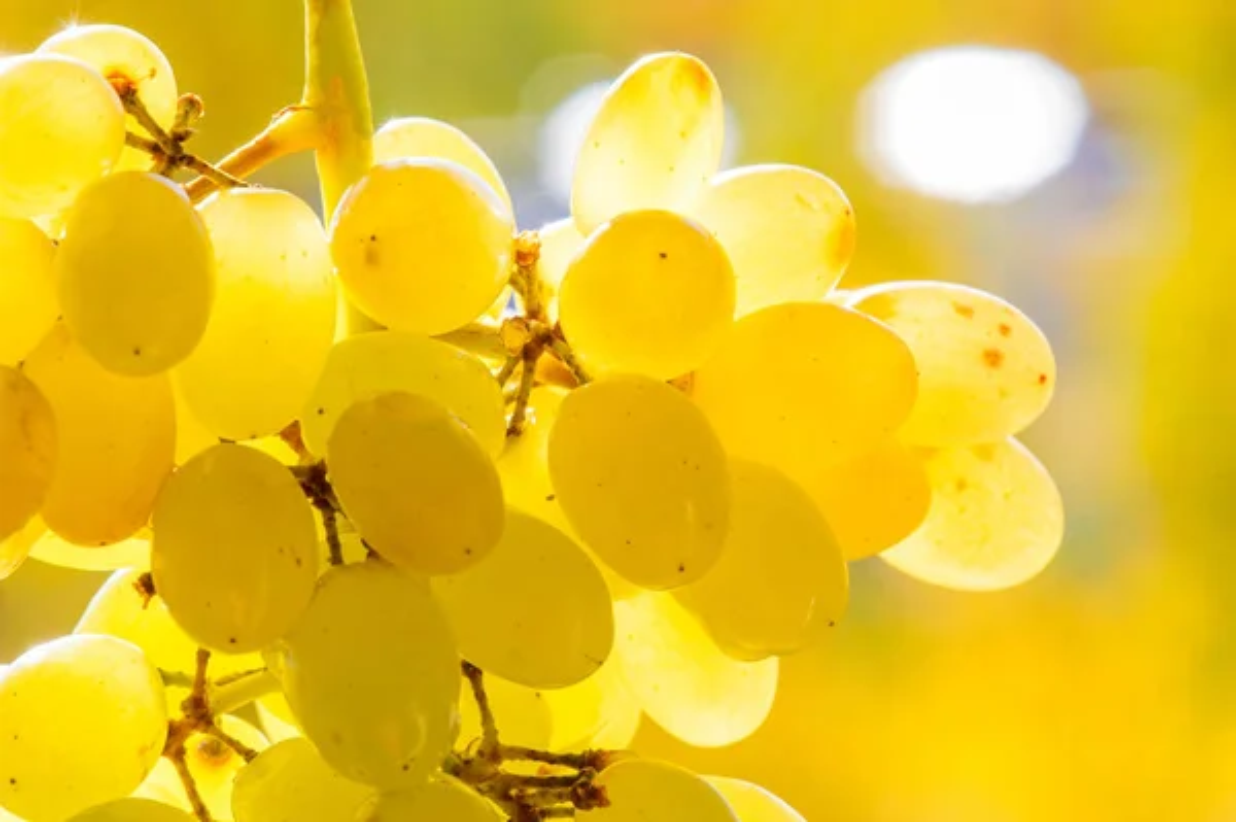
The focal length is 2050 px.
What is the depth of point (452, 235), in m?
0.192
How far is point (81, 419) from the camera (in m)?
0.187
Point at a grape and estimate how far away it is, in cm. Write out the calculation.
Location: (262, 314)
Opposite edges: (244, 437), (279, 192)
Size in pixels = sqrt((279 - 244)^2 + (437 - 192)^2) = 247 px
Physical size ≈ 2.3 cm
Depth = focal length * physical size / size in pixels = 2050 * 2.3 / 247 = 19.1 cm
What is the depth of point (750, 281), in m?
0.218
